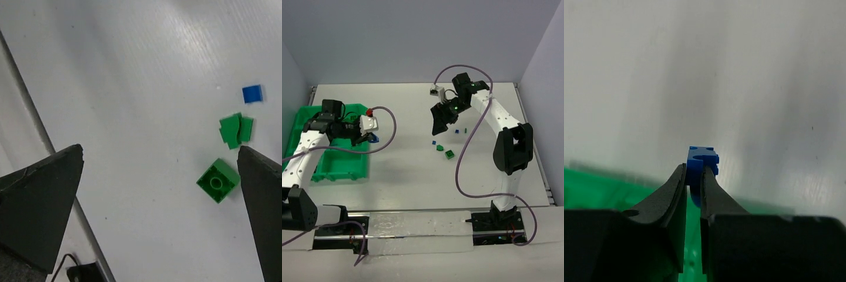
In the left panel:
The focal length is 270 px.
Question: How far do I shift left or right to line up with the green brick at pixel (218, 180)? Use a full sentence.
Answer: Laterally, the green brick at pixel (218, 180) lies away from the gripper tips by 57 mm to the right.

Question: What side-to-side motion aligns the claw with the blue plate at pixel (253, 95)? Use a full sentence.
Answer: Compared with the fingertips, the blue plate at pixel (253, 95) sits off to the side by 85 mm to the right.

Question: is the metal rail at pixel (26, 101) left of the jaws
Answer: Yes.

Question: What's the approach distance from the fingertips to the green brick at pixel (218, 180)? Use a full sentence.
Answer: Measured along the approach axis, the fingertips are short of the green brick at pixel (218, 180) by 50 mm.

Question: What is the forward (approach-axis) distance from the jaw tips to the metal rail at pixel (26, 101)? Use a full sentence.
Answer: In the gripper's forward direction, the gap from the tips to the metal rail at pixel (26, 101) measures 210 mm.

